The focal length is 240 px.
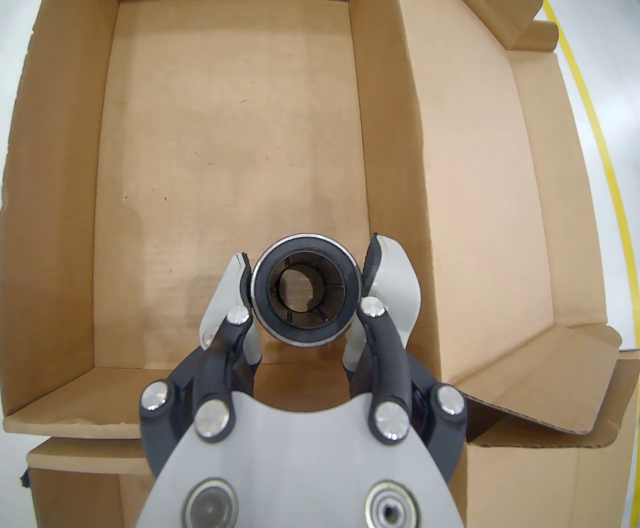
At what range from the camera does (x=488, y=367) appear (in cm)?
13.4

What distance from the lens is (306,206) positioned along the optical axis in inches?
7.21

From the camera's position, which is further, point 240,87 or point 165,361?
point 240,87

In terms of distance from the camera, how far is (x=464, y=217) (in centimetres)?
13.7

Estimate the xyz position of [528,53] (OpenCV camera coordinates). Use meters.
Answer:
(0.248, -0.232, 0.242)

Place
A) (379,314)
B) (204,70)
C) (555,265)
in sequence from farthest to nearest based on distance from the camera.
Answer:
(555,265) > (204,70) > (379,314)

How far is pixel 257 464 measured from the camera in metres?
0.05

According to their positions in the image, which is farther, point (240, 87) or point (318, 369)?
point (240, 87)

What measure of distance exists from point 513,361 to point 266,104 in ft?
0.83

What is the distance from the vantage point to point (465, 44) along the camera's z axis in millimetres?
175

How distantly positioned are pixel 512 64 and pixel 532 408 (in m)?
0.34

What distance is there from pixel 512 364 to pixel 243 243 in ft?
0.64

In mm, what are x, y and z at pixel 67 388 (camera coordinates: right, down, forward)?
(-142, 77, 127)

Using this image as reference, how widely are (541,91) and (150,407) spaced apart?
415 millimetres

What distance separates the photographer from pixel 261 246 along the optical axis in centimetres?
17.7

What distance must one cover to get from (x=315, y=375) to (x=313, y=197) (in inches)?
4.94

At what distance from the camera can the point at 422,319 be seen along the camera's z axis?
0.13 meters

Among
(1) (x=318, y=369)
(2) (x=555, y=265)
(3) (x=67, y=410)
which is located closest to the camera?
(3) (x=67, y=410)

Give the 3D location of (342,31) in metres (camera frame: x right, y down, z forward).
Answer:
(0.026, -0.196, 0.199)

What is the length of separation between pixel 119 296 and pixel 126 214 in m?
0.06

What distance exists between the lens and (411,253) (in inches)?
5.42

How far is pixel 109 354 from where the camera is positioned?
159mm
